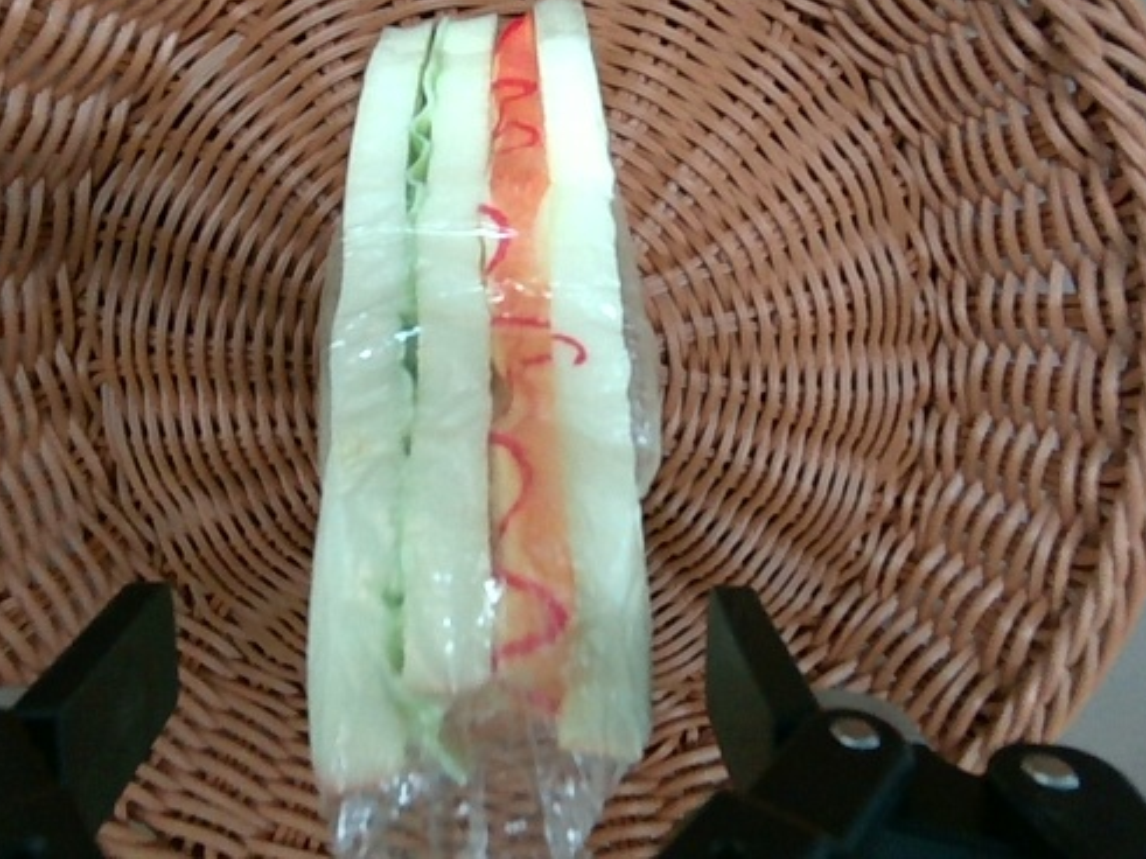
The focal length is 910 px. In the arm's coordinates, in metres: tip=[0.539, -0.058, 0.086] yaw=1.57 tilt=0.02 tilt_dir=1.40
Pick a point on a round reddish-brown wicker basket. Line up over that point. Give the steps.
Round reddish-brown wicker basket: at (19, 253)
Spot straight below the gripper: (448, 600)
Error right in the image: about -0.101 m
Error up in the image: about 0.058 m
Image right, in the arm's axes = (cos(yaw), sin(yaw)) = (cos(1.57), sin(1.57)) = (0.001, 1.000)
Image up, in the arm's axes = (-sin(yaw), cos(yaw)) = (-1.000, 0.001)
Move = error right * image right + error up * image up = -0.101 * (0.001, 1.000) + 0.058 * (-1.000, 0.001) = (-0.058, -0.101) m
Target = tip + move = (0.539, -0.058) + (-0.058, -0.101) = (0.481, -0.159) m
Distance to move = sqrt((-0.058)^2 + (-0.101)^2) = 0.116 m
Already lined up (within 0.02 m)? 0.116 >= 0.02, so no
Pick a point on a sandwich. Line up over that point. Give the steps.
Sandwich: at (479, 414)
Spot straight below the gripper: (448, 600)
Error right in the image: about 0.007 m
Error up in the image: about 0.039 m
Image right, in the arm's axes = (cos(yaw), sin(yaw)) = (cos(1.57), sin(1.57)) = (0.001, 1.000)
Image up, in the arm's axes = (-sin(yaw), cos(yaw)) = (-1.000, 0.001)
Move = error right * image right + error up * image up = 0.007 * (0.001, 1.000) + 0.039 * (-1.000, 0.001) = (-0.039, 0.007) m
Target = tip + move = (0.539, -0.058) + (-0.039, 0.007) = (0.500, -0.051) m
Distance to move = sqrt((-0.039)^2 + 0.007^2) = 0.040 m
Already lined up (within 0.02 m)? 0.040 >= 0.02, so no
